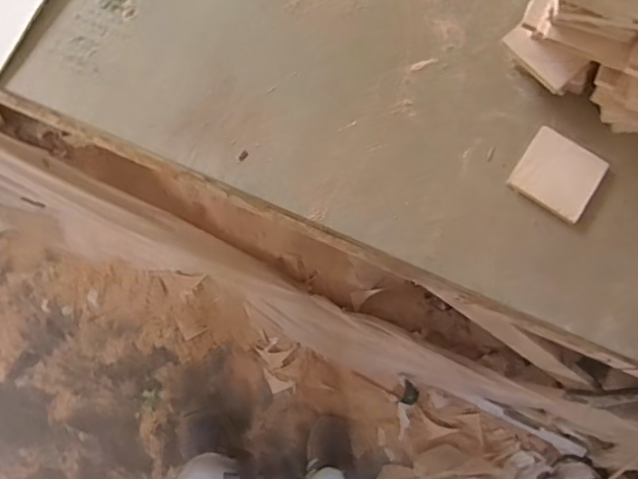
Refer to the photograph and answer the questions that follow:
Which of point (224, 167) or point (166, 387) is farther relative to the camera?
point (166, 387)

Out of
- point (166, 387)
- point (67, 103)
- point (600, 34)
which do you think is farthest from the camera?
point (166, 387)

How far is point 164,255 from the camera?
1371mm

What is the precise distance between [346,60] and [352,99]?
6.0 centimetres

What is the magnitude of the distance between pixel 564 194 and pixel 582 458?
2.847ft

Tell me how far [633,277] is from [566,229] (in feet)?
0.33

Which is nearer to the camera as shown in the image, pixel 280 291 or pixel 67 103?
pixel 67 103

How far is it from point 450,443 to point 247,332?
584mm

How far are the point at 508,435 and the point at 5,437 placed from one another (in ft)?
4.12

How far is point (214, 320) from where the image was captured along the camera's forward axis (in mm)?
1386

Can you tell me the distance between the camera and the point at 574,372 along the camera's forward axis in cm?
113.5

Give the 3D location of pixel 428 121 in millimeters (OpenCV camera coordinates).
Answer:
(146, -159, 732)

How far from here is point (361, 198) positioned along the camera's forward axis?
27.65 inches

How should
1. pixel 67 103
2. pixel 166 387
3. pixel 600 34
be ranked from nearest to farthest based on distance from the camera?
pixel 600 34
pixel 67 103
pixel 166 387

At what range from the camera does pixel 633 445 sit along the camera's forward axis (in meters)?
1.16

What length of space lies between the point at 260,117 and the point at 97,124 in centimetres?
22.3

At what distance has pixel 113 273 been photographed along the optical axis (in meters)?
1.39

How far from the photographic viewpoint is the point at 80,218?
4.629 feet

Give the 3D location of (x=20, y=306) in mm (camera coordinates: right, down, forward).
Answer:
(-800, 179, 1366)

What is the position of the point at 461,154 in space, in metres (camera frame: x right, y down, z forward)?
(0.190, -0.114, 0.727)

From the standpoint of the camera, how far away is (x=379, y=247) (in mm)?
689

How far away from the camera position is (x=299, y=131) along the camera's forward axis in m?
0.72
